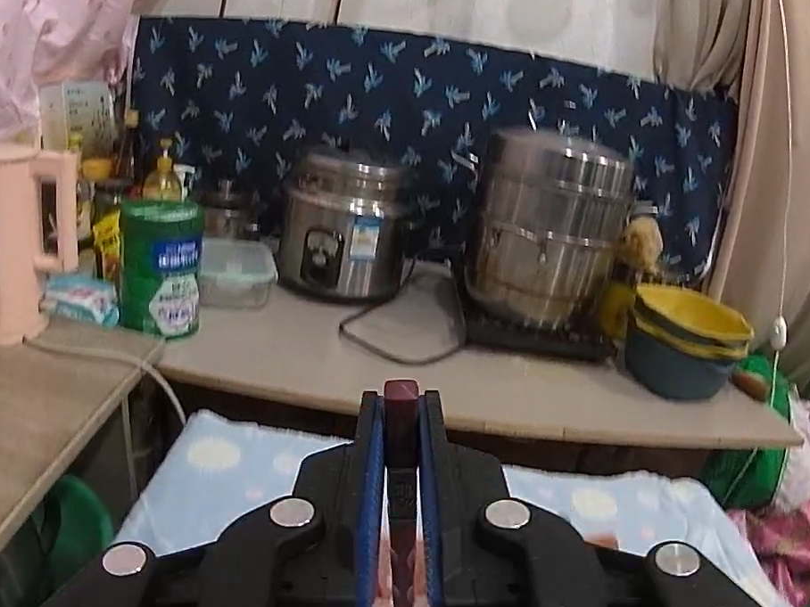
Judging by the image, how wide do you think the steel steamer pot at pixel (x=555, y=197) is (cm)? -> Roughly 24.6 centimetres.
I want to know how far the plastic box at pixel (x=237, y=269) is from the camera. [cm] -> Roughly 88.1 centimetres.
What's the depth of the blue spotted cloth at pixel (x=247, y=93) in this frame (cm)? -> Roughly 115.5 centimetres.
